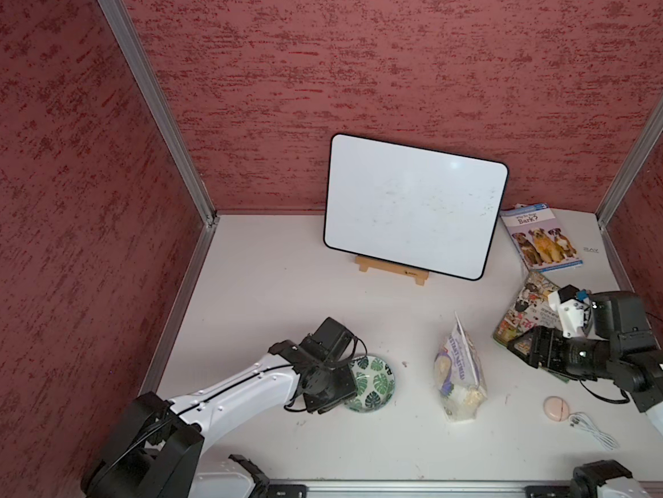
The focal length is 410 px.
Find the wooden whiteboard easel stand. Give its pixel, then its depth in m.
(421, 277), 1.051 m
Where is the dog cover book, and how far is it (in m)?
(544, 245), 1.131 m
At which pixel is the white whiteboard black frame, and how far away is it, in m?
(431, 213), 0.975 m
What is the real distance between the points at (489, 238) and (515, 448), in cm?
45.0
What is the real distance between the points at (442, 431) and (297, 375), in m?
0.39
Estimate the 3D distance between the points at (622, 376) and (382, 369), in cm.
48.2
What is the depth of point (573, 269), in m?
1.10
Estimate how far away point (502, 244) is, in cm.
116.3
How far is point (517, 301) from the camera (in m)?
1.02
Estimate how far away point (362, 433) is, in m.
0.84
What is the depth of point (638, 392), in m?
0.51
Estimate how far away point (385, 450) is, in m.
0.82
